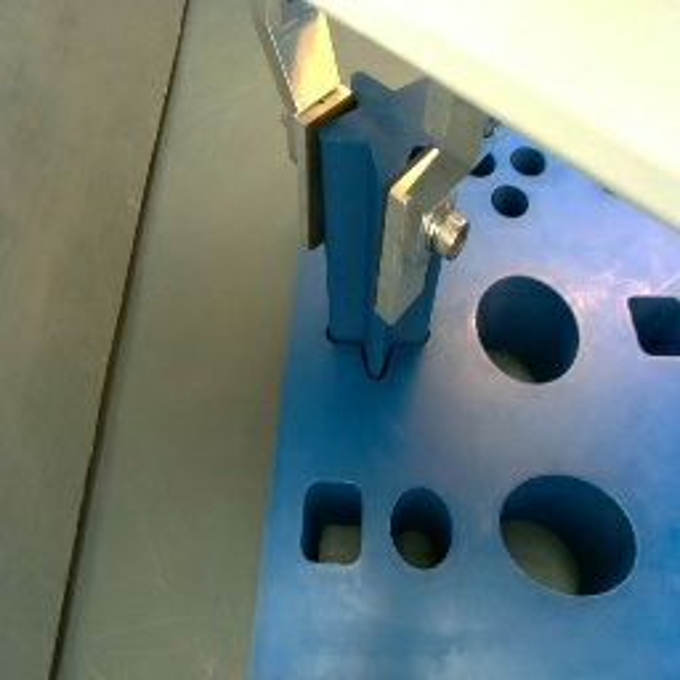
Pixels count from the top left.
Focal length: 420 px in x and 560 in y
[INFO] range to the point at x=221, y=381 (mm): 248
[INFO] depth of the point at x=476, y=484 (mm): 158
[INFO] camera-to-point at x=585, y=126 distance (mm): 67
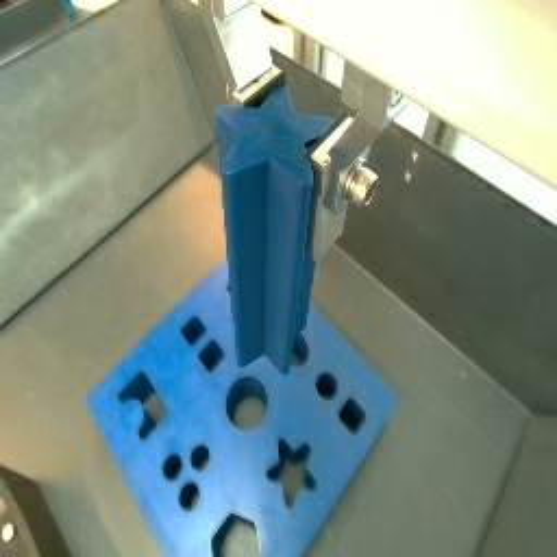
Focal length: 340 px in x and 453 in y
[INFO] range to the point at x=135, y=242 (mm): 496
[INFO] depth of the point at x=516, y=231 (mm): 298
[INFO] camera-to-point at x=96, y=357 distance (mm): 418
